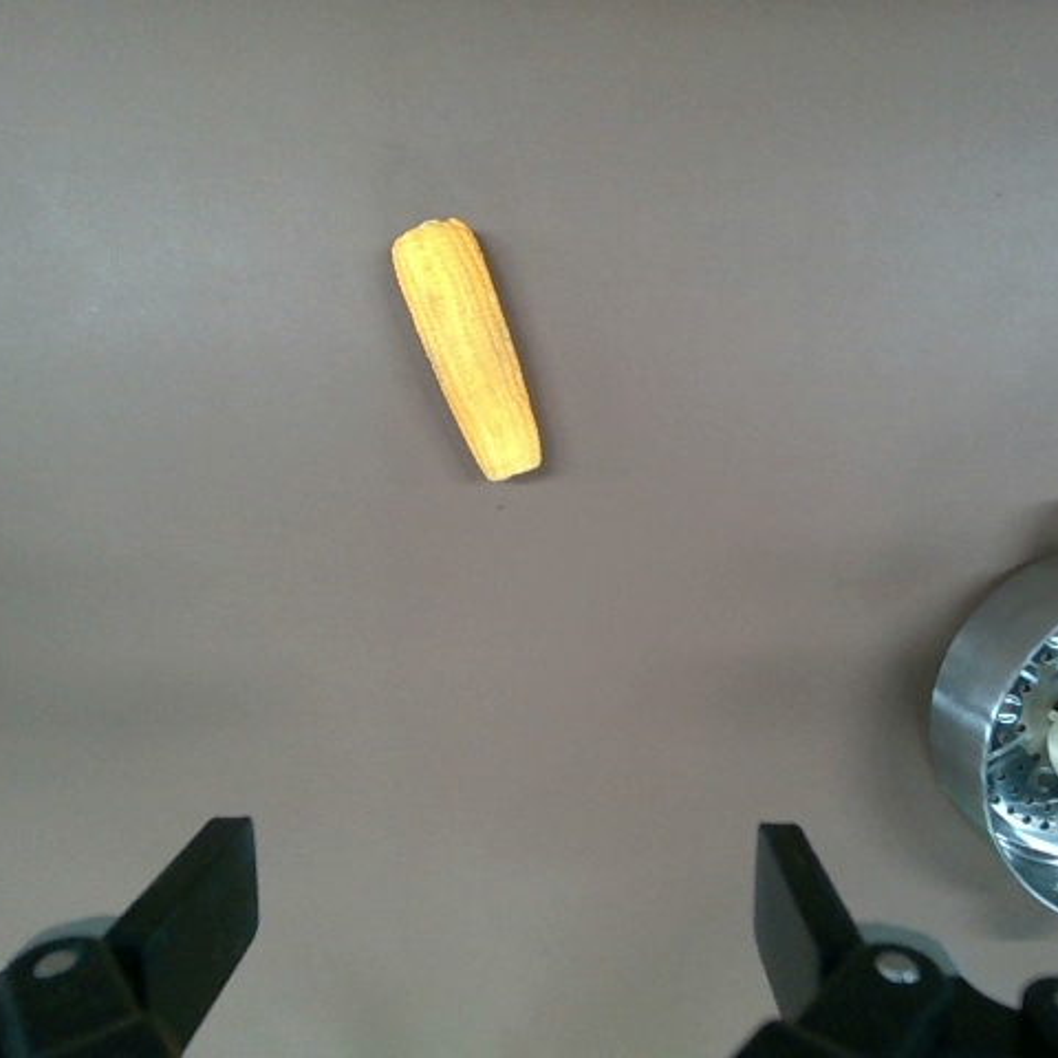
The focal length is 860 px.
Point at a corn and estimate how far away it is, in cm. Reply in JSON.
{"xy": [439, 263], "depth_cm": 47.9}
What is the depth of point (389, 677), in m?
0.574
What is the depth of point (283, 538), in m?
0.555
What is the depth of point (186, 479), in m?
0.546
